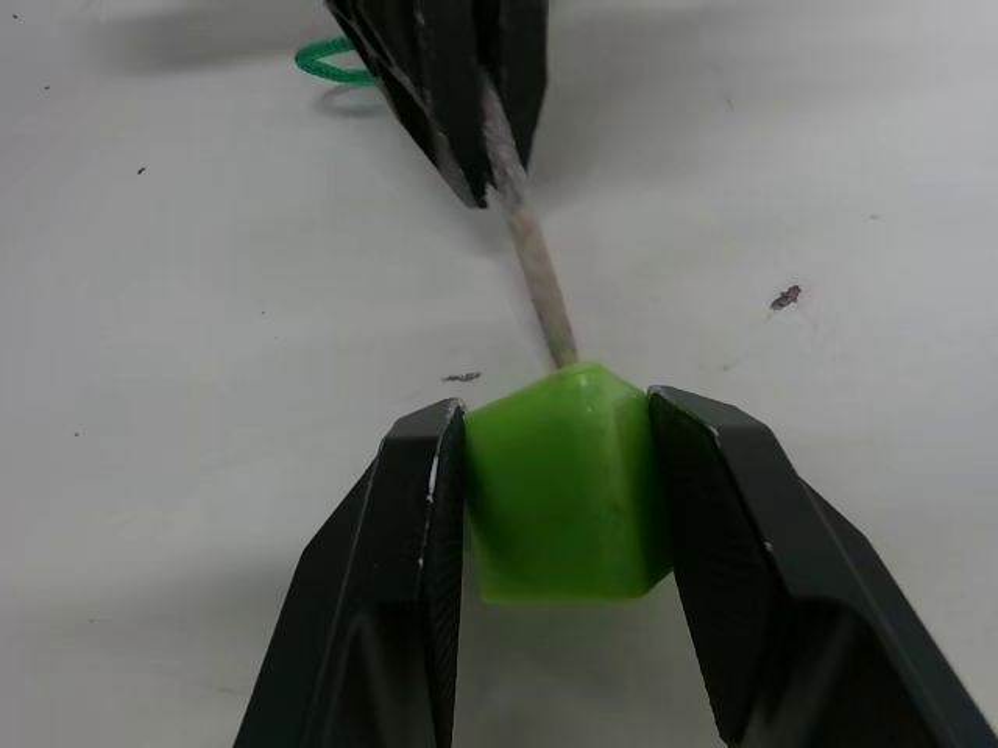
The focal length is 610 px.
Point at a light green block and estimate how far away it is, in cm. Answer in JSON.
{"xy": [562, 482], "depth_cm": 8.2}
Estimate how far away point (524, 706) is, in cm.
8.7
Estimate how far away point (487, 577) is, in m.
0.09
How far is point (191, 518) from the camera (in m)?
0.10
